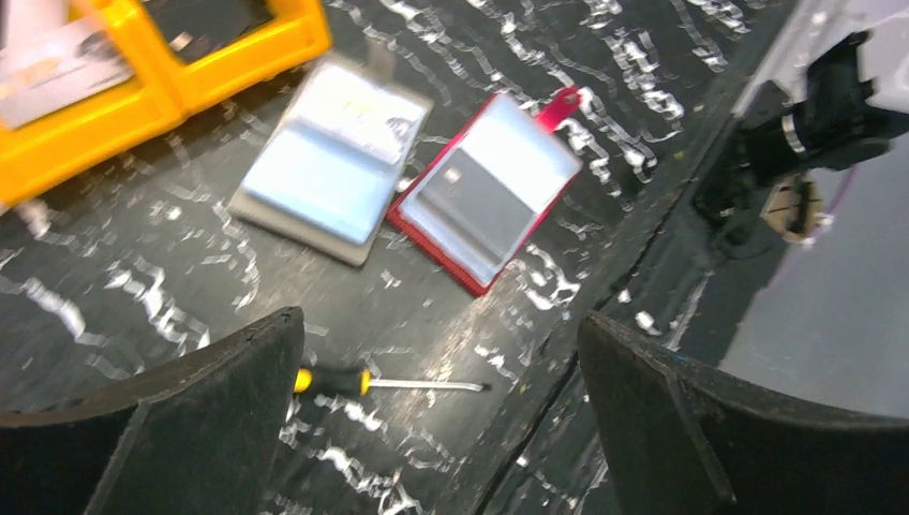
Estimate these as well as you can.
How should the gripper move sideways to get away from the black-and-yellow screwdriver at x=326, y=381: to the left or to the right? right
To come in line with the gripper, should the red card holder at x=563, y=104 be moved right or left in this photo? left
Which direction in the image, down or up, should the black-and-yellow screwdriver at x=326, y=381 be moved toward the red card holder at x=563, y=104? up
